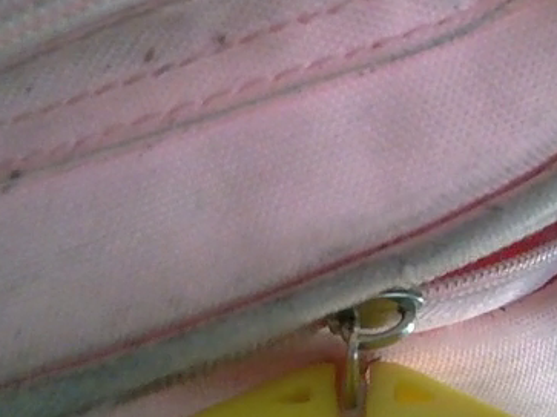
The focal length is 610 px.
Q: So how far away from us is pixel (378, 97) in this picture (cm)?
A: around 7.1 cm
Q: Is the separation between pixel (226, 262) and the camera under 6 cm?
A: no
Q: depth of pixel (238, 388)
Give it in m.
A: around 0.093 m
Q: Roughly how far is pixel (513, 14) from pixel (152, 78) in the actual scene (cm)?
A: around 4.4 cm
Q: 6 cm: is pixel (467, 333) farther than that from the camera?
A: yes
